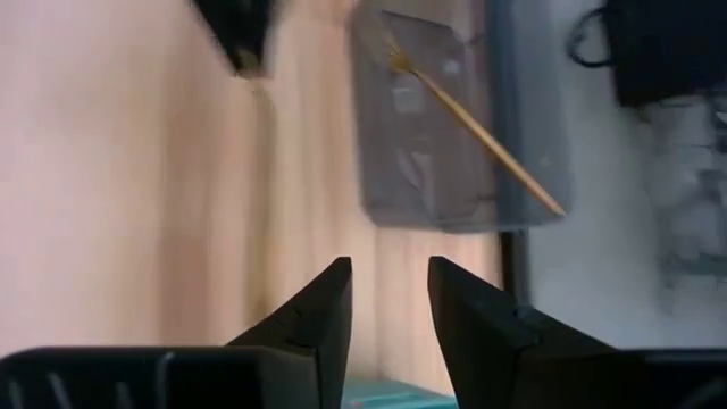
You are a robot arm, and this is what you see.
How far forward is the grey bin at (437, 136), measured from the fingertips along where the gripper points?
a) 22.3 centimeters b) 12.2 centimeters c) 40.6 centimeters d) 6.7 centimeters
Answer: a
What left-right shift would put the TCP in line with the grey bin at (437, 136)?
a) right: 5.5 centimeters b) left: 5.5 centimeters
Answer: a
